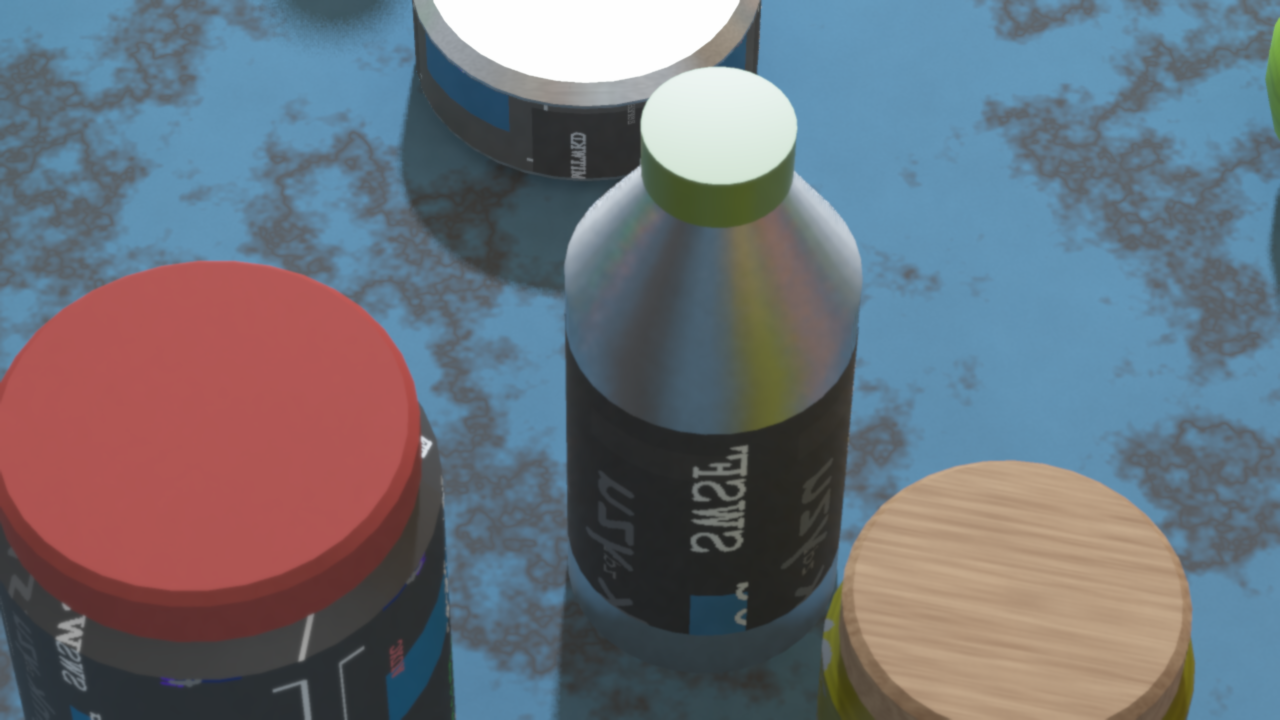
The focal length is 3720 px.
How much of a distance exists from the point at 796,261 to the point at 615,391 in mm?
46

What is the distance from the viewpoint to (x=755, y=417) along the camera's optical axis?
74.2cm

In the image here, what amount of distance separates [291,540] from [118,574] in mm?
30

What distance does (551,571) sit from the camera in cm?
83.0

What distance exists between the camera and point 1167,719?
0.688 m

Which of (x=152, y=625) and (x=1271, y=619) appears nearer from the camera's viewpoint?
(x=152, y=625)

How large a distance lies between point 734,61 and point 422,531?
0.247 metres

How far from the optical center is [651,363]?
734 millimetres

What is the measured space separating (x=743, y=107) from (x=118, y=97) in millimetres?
247

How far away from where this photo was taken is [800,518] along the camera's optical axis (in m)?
0.779

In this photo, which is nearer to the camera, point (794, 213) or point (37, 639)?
point (37, 639)

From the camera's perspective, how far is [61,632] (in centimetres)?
66.0

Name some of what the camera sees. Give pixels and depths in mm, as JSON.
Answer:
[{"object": "bottle", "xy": [709, 384], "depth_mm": 733}]

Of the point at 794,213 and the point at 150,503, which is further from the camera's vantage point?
the point at 794,213

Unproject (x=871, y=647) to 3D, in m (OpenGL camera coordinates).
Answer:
(0.042, -0.052, -0.677)

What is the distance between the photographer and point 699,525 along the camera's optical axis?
0.769 metres

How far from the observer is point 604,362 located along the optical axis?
741 millimetres

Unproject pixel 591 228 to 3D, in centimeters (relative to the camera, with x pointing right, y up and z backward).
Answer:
(-1.0, 2.6, -74.7)
